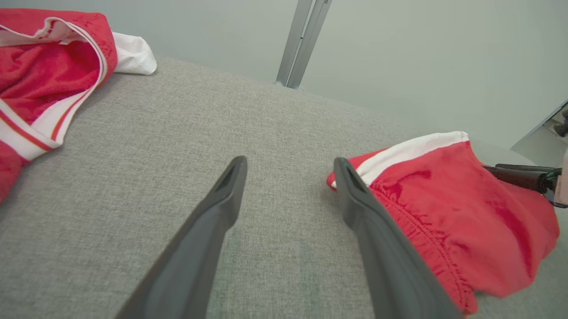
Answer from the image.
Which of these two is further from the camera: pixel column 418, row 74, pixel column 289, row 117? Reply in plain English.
Of pixel column 418, row 74 and pixel column 289, row 117, the one with the larger depth is pixel column 418, row 74.

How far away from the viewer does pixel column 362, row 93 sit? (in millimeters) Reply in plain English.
In this image, the depth of pixel column 362, row 93 is roughly 680mm.

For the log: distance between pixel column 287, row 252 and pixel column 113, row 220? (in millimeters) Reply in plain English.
Measured point to point, pixel column 287, row 252 and pixel column 113, row 220 are 108mm apart.

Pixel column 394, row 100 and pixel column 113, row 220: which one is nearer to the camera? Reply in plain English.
When pixel column 394, row 100 and pixel column 113, row 220 are compared by distance to the camera, the closer is pixel column 113, row 220.

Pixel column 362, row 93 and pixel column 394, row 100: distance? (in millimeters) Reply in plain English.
Pixel column 362, row 93 and pixel column 394, row 100 sit about 117mm from each other.

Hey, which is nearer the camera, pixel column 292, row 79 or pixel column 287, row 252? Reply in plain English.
Between pixel column 292, row 79 and pixel column 287, row 252, the one that comes first in depth is pixel column 287, row 252.

